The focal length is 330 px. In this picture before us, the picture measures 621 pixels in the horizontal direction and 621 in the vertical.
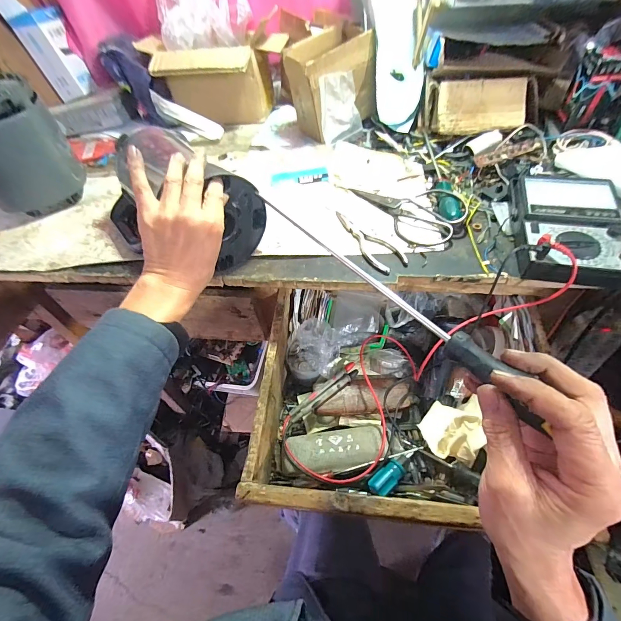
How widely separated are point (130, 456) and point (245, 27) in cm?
83.2

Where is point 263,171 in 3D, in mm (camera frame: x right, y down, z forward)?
(-93, -273, 654)

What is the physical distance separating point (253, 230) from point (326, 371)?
0.242 m

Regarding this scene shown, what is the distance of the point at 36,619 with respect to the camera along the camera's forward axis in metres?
0.205

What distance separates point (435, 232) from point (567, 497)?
0.367m

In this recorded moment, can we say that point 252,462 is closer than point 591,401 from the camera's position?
No

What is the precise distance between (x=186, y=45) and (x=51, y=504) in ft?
2.649

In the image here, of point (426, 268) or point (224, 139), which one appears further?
point (224, 139)

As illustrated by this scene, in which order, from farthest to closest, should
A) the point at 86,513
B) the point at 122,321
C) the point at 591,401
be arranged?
1. the point at 122,321
2. the point at 86,513
3. the point at 591,401

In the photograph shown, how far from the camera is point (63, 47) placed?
29.02 inches

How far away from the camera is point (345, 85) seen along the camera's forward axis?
1.988 ft

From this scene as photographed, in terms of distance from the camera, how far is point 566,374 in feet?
0.721

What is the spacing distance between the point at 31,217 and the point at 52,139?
156mm

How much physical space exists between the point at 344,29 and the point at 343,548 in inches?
35.44

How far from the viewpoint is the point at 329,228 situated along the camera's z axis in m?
0.516

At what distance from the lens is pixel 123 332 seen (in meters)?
0.320

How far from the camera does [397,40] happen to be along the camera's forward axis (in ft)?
2.442

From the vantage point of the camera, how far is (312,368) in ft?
1.727

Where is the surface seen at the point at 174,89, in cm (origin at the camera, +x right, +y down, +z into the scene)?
(-29.8, -48.3, 72.7)

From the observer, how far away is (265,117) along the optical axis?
769mm

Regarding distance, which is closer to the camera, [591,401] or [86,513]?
[591,401]

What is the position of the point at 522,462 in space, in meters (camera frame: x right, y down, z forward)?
(0.137, 0.098, 0.215)

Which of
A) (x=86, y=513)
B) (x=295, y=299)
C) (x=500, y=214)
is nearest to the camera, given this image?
(x=86, y=513)
